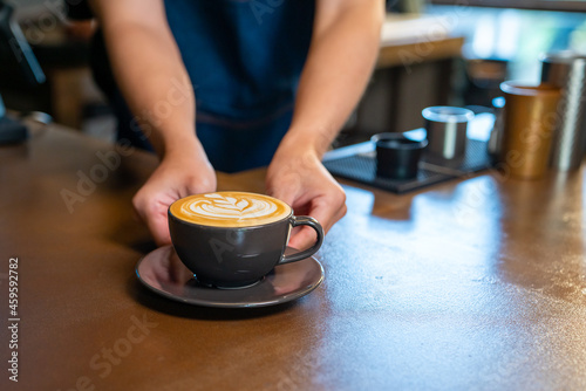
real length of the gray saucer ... 16 centimetres.
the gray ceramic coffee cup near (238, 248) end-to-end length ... 12 centimetres.
